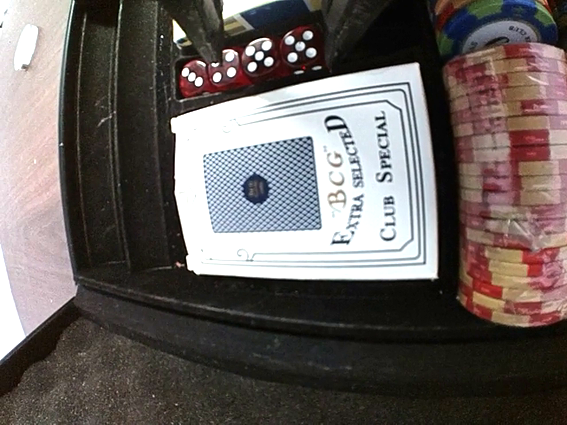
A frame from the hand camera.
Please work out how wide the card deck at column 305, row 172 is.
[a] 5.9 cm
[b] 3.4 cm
a
